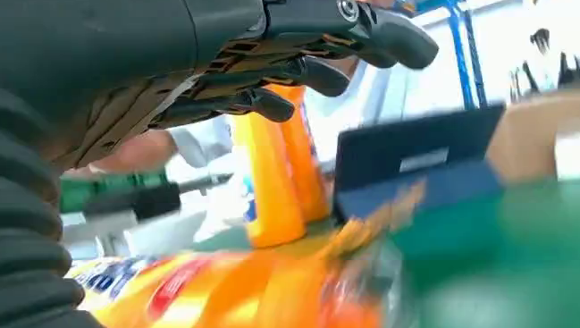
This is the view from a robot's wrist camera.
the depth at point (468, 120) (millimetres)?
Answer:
530 mm
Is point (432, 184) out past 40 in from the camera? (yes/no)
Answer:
no
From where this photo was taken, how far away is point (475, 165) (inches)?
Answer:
22.4 in
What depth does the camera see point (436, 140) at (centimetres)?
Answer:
53.4 cm
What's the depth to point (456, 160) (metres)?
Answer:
0.568 m
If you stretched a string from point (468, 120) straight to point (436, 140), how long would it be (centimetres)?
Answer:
5.5 cm
